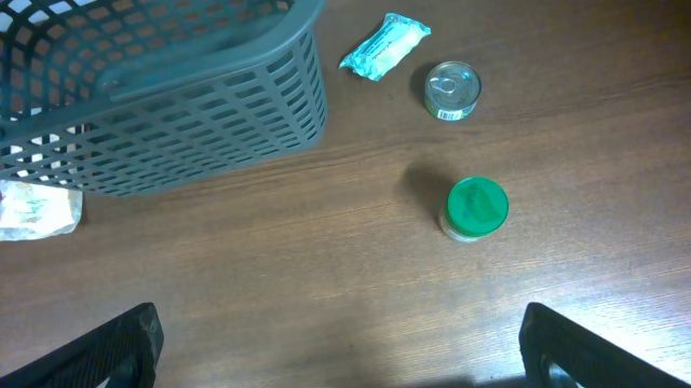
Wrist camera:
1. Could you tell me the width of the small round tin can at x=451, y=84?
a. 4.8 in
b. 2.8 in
b.
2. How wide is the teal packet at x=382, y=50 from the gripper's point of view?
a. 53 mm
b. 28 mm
a.
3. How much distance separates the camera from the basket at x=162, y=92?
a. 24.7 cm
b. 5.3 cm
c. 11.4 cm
a.
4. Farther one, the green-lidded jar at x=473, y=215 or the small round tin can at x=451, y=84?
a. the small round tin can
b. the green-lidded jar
a.
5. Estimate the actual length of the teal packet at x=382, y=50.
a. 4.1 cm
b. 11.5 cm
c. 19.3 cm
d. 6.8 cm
b.
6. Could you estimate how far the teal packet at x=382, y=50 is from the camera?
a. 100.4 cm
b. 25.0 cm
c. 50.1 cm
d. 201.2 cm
c.
